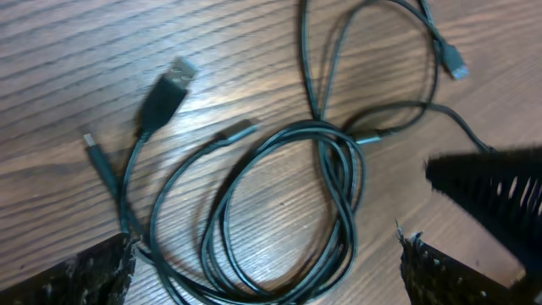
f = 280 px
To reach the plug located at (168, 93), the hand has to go left.
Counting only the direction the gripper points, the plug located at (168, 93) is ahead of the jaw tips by 74 mm.
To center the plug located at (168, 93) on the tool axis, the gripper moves 54 mm to the left and 36 mm up.
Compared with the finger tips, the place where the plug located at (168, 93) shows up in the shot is higher.
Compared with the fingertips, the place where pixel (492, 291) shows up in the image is lower.
